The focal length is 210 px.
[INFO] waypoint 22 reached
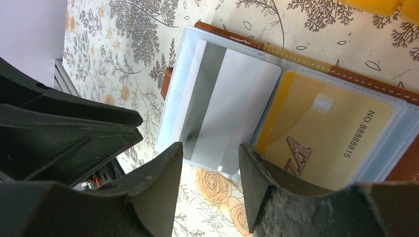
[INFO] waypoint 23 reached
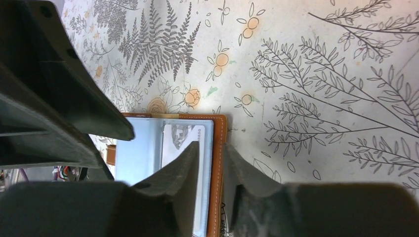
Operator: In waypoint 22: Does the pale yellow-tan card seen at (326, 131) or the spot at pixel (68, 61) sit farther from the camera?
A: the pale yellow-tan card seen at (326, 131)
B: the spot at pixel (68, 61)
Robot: B
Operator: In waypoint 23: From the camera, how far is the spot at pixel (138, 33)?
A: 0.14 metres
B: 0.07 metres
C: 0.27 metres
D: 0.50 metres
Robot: C
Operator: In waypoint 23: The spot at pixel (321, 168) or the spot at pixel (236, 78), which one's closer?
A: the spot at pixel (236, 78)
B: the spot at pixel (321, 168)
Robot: B
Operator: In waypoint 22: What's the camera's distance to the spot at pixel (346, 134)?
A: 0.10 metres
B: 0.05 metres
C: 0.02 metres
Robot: A
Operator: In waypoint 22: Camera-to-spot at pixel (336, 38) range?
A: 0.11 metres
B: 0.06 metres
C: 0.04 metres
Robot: A
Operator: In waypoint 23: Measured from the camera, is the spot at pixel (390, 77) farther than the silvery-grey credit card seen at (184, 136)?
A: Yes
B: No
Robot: B
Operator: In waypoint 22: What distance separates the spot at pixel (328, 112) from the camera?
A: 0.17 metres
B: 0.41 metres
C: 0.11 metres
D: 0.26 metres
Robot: C
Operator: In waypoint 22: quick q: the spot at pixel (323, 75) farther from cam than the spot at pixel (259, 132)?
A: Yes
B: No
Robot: B
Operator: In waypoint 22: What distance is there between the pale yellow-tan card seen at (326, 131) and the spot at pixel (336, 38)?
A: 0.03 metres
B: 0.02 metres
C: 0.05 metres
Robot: C
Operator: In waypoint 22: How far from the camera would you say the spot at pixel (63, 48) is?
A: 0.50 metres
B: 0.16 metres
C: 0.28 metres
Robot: A
